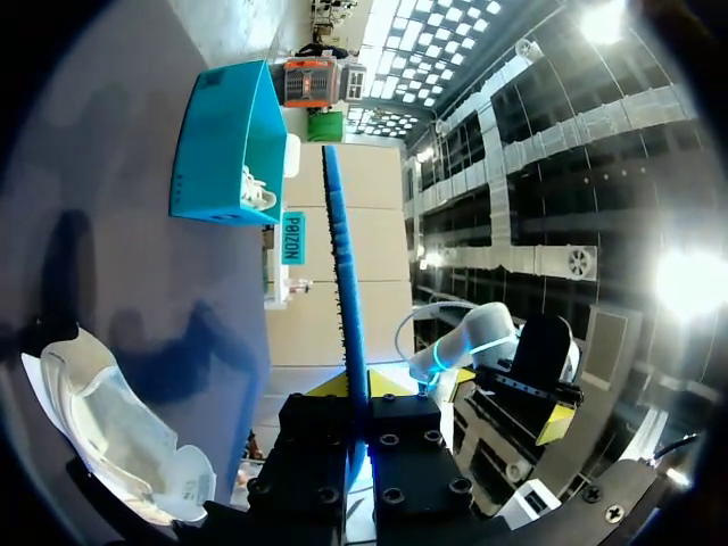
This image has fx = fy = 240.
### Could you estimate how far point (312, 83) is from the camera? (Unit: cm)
250.8 centimetres

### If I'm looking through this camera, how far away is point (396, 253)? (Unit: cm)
246.0 centimetres

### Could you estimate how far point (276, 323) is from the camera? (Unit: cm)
215.0 centimetres

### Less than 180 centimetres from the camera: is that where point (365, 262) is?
no

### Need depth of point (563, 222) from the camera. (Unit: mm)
3559 millimetres

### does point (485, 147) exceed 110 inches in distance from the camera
yes

